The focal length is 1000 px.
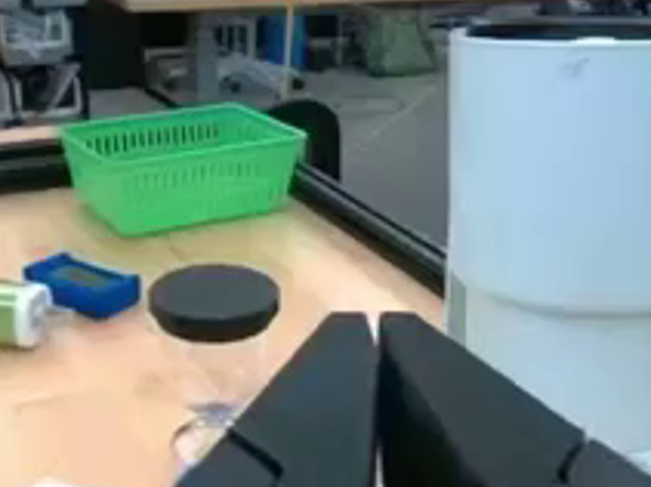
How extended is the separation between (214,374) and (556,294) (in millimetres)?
124

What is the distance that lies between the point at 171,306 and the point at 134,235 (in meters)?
0.330

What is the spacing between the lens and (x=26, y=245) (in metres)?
0.649

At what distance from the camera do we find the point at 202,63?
276.5 cm

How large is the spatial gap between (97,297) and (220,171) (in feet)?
0.524

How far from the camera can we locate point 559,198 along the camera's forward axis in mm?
340

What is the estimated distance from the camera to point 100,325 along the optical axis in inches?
21.55

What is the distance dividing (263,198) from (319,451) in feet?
2.077

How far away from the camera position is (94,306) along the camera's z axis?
548 mm

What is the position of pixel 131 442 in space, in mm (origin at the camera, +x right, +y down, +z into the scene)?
(-86, 87, 444)

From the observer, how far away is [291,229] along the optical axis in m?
0.691

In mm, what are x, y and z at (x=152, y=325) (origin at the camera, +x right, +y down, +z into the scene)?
(-96, 44, 550)

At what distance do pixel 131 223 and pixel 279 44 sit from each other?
3.433 metres

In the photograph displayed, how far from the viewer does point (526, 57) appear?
329mm

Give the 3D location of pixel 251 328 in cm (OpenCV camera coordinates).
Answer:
(-2.6, 2.8, 34.4)

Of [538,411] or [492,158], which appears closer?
[538,411]

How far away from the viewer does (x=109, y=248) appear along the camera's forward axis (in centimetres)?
65.3

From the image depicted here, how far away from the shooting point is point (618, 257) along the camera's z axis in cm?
34.1

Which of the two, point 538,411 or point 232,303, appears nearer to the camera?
point 538,411

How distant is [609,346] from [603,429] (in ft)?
0.107
